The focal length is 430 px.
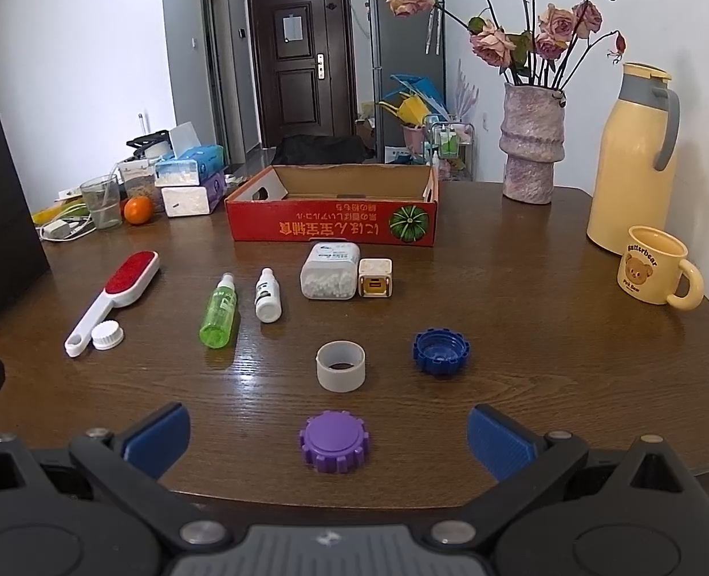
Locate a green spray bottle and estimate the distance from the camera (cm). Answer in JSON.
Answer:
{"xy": [219, 311], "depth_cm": 44.6}

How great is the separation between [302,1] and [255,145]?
73.30 inches

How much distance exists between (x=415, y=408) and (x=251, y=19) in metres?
5.194

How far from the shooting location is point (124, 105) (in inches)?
104.42

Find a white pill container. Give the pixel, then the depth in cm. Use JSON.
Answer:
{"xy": [329, 271], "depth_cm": 50.0}

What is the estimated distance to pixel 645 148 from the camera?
0.511 metres

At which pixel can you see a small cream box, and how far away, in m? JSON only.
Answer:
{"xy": [375, 276], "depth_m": 0.500}

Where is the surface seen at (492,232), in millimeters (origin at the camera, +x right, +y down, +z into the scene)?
(229, -94, 680)

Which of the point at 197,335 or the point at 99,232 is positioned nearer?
the point at 197,335

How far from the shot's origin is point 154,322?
48.3 centimetres

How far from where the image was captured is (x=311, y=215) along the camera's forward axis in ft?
2.083

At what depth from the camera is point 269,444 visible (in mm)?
325

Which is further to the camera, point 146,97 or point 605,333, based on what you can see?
point 146,97

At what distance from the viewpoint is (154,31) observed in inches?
93.87

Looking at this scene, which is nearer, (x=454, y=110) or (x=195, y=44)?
(x=454, y=110)

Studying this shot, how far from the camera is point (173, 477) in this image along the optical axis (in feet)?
0.959

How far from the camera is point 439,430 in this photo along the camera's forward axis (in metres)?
0.335

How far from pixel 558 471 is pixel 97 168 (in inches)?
144.30

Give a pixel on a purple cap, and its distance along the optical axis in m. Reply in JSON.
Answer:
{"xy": [335, 441], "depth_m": 0.307}

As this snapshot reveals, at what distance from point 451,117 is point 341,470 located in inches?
97.35

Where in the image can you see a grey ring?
[340, 365]

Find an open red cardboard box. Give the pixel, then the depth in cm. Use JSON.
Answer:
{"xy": [331, 223], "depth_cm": 63.9}

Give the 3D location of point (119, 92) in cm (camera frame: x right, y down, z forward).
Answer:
(-172.5, -149.0, 259.2)
